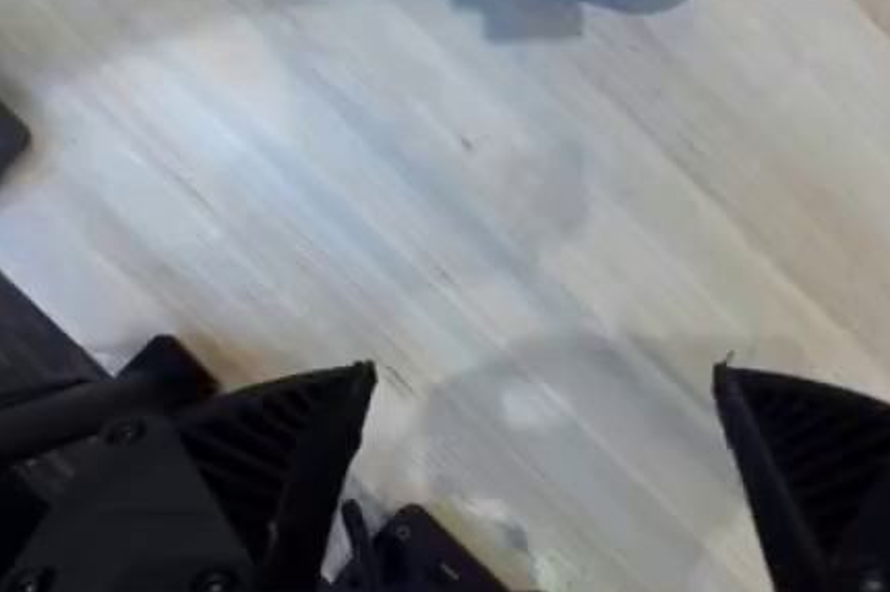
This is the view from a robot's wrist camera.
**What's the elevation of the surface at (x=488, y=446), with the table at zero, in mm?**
Its height is 0 mm.

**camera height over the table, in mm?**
It's 437 mm up.

